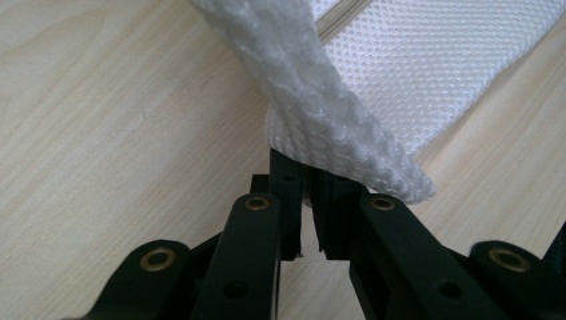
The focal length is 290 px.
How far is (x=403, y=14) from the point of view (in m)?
0.146

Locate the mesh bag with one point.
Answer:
(346, 126)

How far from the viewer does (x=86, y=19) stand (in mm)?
134

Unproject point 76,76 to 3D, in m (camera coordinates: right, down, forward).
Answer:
(-0.093, -0.038, 0.129)

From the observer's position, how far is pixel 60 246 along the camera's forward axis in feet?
0.388

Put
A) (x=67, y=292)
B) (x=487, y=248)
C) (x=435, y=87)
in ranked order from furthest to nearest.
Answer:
(x=435, y=87)
(x=67, y=292)
(x=487, y=248)

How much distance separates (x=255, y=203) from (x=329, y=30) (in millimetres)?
102

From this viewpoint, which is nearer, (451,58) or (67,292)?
(67,292)

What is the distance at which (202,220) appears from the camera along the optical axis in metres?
0.127

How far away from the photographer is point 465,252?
139 millimetres

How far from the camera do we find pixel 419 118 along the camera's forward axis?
132 mm

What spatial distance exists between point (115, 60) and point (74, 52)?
18 millimetres

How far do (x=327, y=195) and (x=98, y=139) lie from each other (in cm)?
10.6

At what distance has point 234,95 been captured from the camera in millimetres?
137

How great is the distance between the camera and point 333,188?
0.081 m

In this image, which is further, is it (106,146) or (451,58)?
(451,58)

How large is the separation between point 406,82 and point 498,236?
9.0cm

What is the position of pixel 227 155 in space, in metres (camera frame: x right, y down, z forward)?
(-0.025, -0.002, 0.132)
